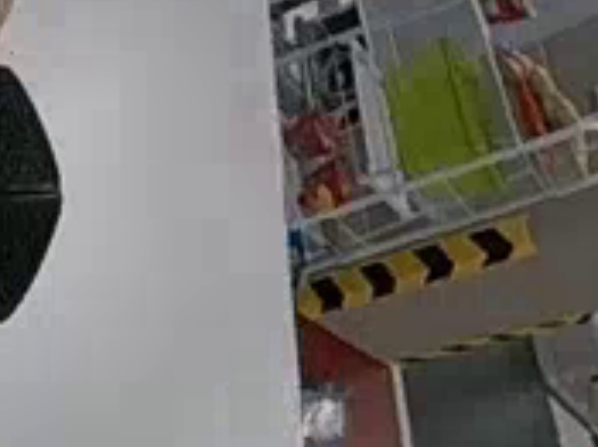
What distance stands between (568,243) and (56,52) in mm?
2078

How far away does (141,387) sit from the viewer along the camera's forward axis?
410 mm

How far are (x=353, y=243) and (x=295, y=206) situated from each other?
357mm

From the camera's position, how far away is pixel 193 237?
505 mm

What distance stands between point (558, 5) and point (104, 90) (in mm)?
2213

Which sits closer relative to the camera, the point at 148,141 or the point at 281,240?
the point at 148,141

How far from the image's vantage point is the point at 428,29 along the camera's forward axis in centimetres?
212.3

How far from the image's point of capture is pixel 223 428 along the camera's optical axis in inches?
18.39

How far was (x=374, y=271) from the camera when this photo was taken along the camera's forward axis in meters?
2.406

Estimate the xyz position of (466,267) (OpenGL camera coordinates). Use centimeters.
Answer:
(51.9, -13.5, -230.2)

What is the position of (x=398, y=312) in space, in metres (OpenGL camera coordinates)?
(0.349, -0.310, -2.629)

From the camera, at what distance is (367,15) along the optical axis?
6.400ft

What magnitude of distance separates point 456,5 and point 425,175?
73.6 cm

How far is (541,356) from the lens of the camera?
666.5 centimetres

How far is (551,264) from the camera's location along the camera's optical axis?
2384 millimetres

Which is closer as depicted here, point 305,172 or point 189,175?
point 189,175

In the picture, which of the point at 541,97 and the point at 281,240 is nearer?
the point at 281,240

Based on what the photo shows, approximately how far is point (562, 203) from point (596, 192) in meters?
0.100

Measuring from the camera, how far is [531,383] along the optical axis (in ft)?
19.828

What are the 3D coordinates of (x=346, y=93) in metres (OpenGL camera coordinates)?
(0.161, 0.437, -2.472)

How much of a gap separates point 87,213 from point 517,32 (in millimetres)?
2284

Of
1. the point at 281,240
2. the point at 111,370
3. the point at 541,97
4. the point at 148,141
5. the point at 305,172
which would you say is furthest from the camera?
the point at 305,172

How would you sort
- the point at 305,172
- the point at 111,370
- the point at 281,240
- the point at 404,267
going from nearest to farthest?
1. the point at 111,370
2. the point at 281,240
3. the point at 305,172
4. the point at 404,267
